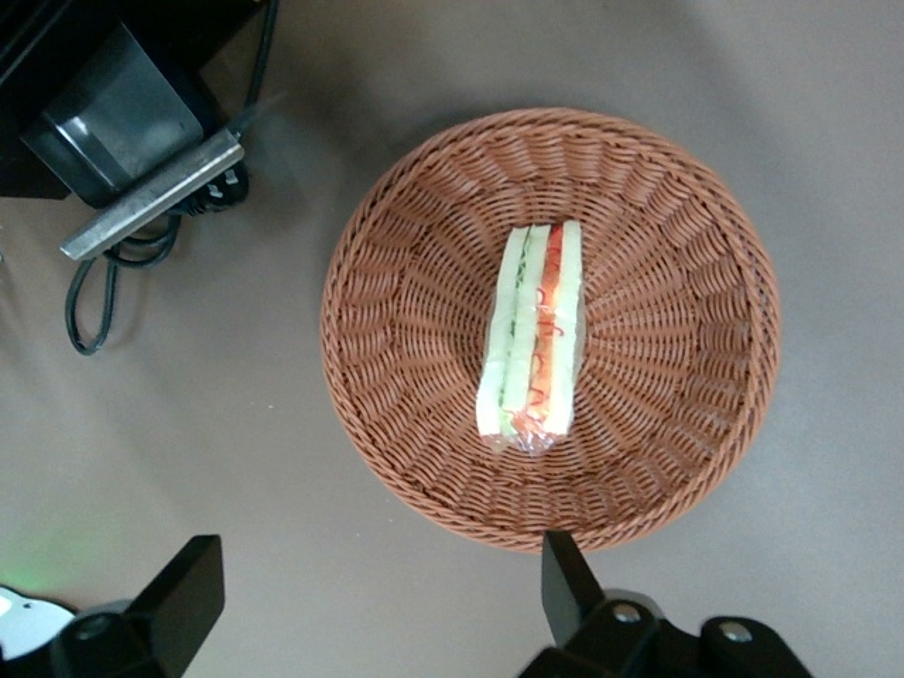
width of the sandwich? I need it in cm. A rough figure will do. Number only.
5
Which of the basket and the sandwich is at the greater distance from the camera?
basket
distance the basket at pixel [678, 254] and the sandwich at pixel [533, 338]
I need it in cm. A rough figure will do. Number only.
13
